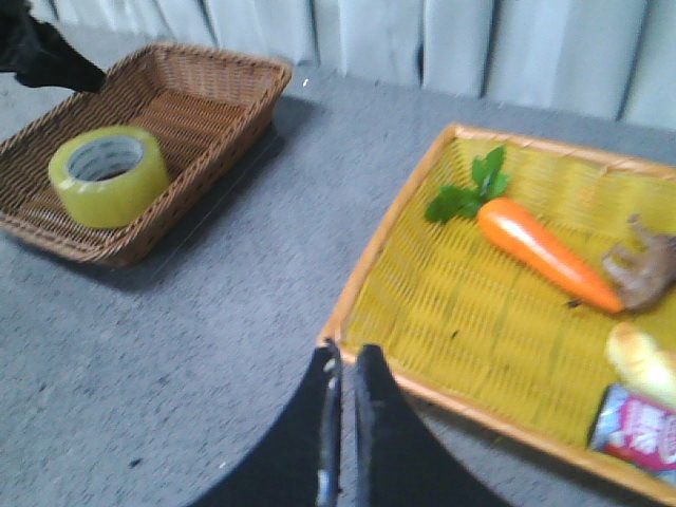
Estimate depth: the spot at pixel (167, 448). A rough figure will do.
Approximately 395 mm
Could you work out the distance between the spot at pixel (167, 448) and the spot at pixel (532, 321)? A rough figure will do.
Approximately 307 mm
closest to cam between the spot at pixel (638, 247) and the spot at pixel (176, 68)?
The spot at pixel (638, 247)
